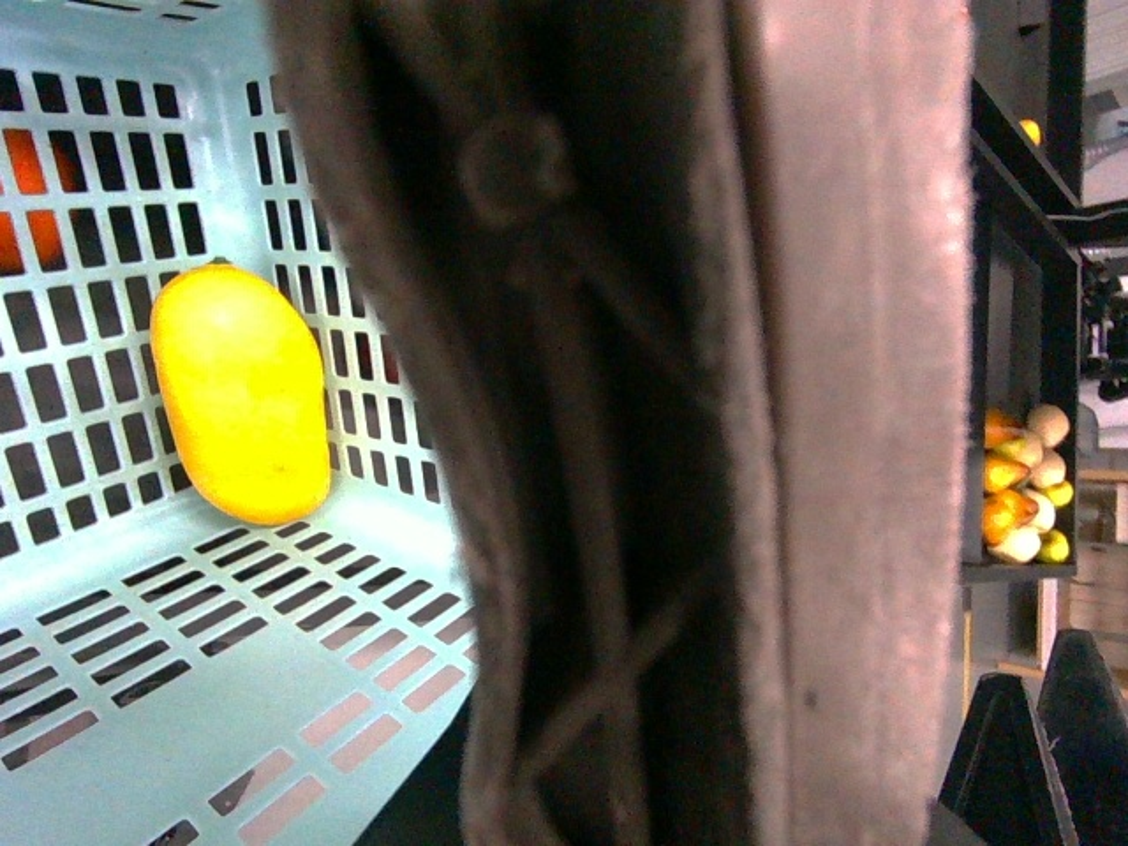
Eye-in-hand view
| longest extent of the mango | 10.8 centimetres |
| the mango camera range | 26.9 centimetres |
